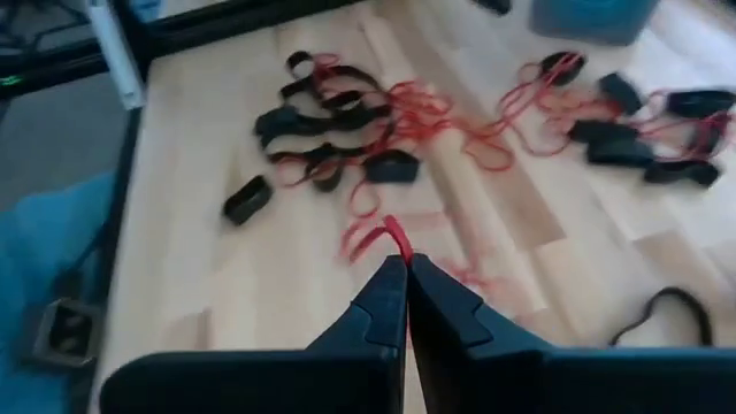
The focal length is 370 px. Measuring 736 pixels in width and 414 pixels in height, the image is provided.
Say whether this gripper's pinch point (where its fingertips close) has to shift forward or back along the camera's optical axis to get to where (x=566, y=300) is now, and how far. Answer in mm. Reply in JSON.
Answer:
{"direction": "forward", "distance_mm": 174}

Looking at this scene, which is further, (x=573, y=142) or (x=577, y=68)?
(x=577, y=68)

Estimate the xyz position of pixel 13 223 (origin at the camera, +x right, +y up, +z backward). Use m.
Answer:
(-0.385, -0.018, -0.394)

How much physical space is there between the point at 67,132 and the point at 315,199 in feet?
1.208

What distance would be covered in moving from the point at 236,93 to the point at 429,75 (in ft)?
0.806

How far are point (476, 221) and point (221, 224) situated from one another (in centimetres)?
24.3

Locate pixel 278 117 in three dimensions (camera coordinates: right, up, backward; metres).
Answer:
(-0.105, 0.098, -0.409)

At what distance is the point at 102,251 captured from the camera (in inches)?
14.26

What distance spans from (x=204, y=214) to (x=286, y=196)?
0.284ft

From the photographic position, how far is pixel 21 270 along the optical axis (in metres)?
0.358

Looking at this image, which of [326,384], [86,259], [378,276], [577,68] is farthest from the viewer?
[577,68]

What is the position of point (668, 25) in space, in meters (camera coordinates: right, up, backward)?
(0.346, 0.214, -0.436)

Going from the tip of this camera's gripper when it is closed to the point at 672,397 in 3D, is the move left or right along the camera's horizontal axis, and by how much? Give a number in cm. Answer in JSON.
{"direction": "right", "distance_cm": 1.8}

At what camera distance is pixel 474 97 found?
0.415 meters

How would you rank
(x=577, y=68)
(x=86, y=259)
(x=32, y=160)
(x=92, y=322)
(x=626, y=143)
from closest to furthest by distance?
(x=92, y=322) < (x=626, y=143) < (x=86, y=259) < (x=577, y=68) < (x=32, y=160)

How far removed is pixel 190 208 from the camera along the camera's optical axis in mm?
383

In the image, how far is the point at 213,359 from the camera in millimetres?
35

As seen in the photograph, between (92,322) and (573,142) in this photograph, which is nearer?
(92,322)

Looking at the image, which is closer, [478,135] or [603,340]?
[603,340]

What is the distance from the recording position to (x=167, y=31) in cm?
55.0

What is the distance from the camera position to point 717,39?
1.351 feet

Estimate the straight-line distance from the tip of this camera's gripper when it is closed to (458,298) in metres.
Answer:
0.034

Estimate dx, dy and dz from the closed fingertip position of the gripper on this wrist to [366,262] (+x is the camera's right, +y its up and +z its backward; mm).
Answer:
(-18, -29, -214)

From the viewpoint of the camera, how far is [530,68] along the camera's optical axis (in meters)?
0.428

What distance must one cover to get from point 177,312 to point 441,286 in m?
0.311

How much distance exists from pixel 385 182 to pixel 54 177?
1.283 ft

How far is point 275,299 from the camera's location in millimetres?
315
